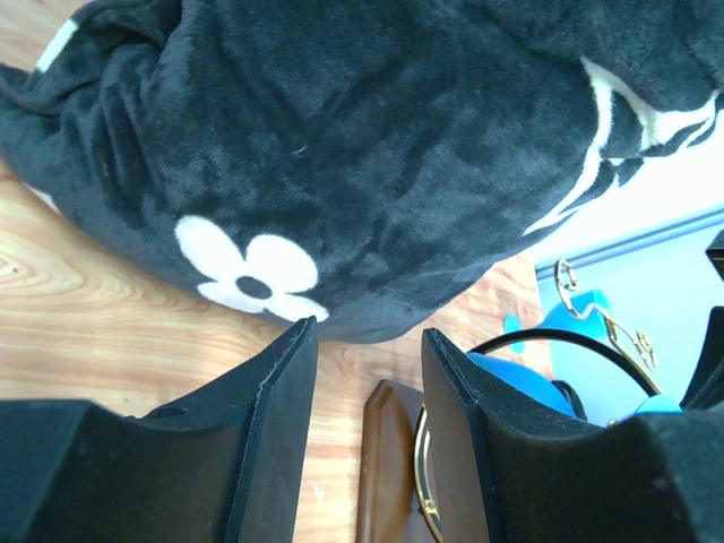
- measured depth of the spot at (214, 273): 289 mm
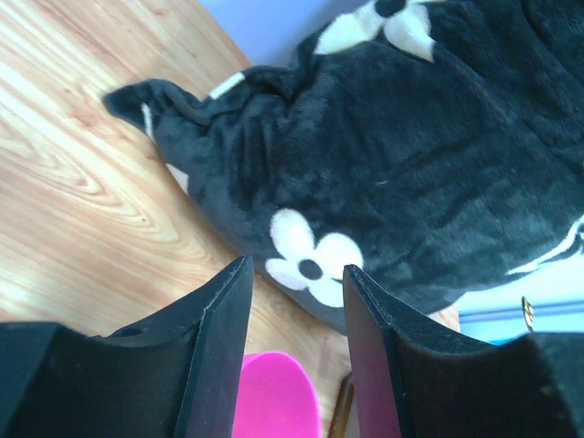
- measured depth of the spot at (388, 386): 71 mm
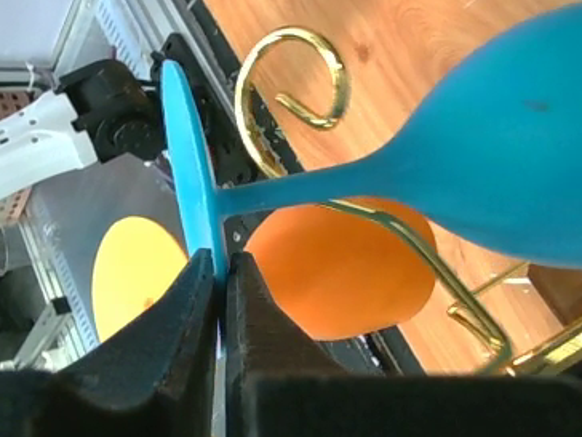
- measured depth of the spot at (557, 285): 409 mm
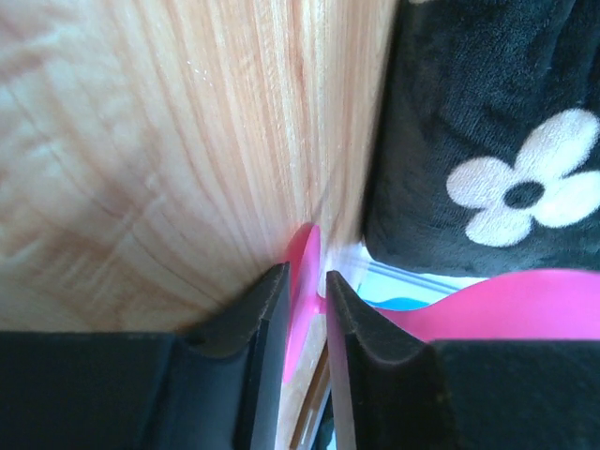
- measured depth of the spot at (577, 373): 32 mm
